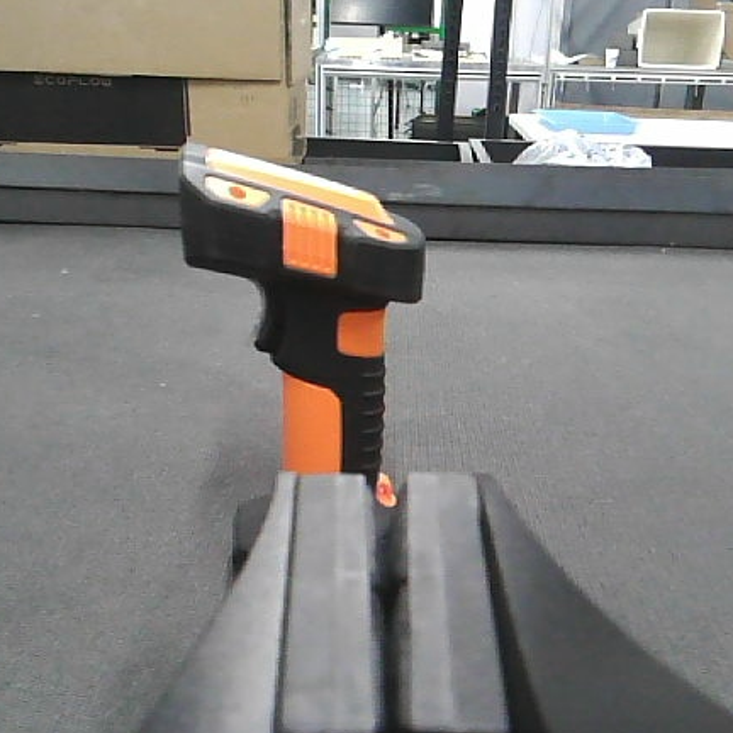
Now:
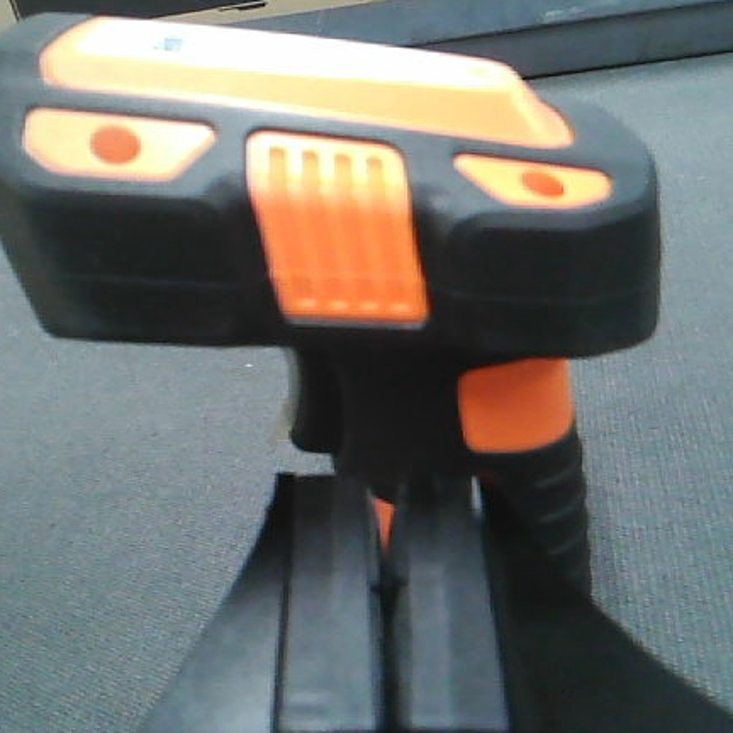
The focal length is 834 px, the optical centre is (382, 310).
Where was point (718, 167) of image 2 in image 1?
[490, 307]
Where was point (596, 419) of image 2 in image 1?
[394, 428]
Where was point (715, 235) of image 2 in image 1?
[481, 344]
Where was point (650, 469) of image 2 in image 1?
[421, 451]
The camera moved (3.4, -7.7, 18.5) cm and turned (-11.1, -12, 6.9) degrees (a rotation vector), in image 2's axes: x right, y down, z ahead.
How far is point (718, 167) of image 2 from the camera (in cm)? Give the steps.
Match in image 1: (490, 307)
Lens distortion: small
With the camera's turn undone = (490, 307) rotated by (11.1, 12, -6.9) degrees = (669, 113)
Shift in y = 113 - 167 = -54 px
Pixels from centre = 113 - 310 = -197 px
Depth = (focal length * move down - pixels from centre * move ahead) / shift = (834 * (-7.7) - (-197) * 18.5) / (-54) = (-6421.8 - (-3644.5)) / (-54) = -2777.3 / (-54) = 51.4 cm
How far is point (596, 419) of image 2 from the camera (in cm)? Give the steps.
Match in image 1: (394, 428)
Lens distortion: small
With the camera's turn undone = (394, 428) rotated by (11.1, 12, -6.9) degrees = (576, 253)
Shift in y = 253 - 419 = -166 px
Pixels from centre = 253 - 310 = -57 px
Depth = (focal length * move down - pixels from centre * move ahead) / shift = (834 * (-7.7) - (-57) * 18.5) / (-166) = (-6421.8 - (-1054.5)) / (-166) = -5367.3 / (-166) = 32.3 cm
